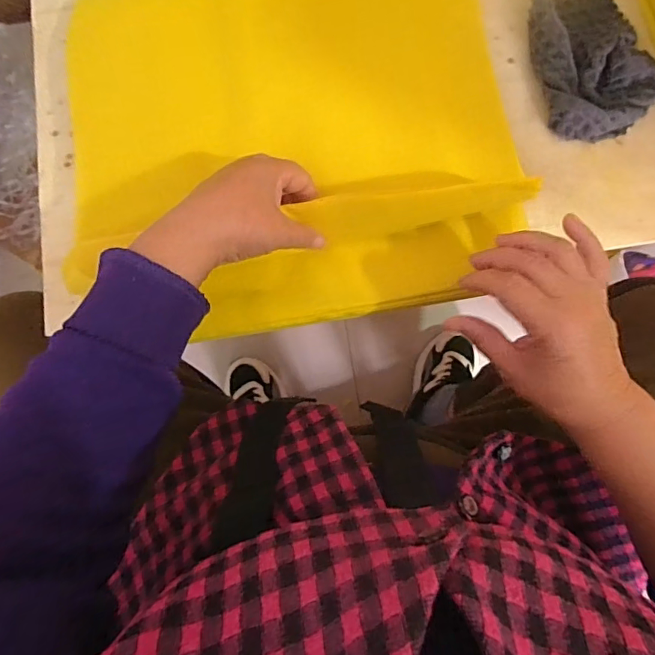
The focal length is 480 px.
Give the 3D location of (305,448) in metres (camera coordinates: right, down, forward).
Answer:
(-0.014, 0.081, 0.337)

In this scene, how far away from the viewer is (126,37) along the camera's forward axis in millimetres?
387

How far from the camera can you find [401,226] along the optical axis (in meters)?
0.372

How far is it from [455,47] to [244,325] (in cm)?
29.3

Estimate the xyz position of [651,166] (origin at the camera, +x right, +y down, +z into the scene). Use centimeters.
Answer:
(28.7, -14.3, 39.7)

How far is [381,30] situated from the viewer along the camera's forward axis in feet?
1.259

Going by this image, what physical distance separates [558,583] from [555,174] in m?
0.327

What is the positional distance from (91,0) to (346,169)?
0.887 ft

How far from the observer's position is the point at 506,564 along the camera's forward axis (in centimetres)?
21.7

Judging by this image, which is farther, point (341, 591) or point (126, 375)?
point (126, 375)

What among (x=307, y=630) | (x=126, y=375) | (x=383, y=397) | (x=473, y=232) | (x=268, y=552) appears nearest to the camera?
(x=307, y=630)

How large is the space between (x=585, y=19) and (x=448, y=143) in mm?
187

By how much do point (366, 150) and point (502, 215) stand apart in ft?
0.403

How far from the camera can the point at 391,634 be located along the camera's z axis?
0.176 metres

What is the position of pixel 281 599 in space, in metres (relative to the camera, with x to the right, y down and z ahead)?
(-0.018, 0.109, 0.208)

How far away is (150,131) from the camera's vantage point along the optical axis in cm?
38.4

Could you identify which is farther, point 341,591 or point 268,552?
point 268,552

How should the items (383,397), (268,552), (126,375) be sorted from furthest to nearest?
(383,397) > (126,375) > (268,552)

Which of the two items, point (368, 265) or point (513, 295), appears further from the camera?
point (368, 265)

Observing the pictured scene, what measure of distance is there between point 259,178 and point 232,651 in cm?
25.0

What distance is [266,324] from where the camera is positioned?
0.387 m

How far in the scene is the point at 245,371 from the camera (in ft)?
2.532

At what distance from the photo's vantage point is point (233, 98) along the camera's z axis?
15.35 inches
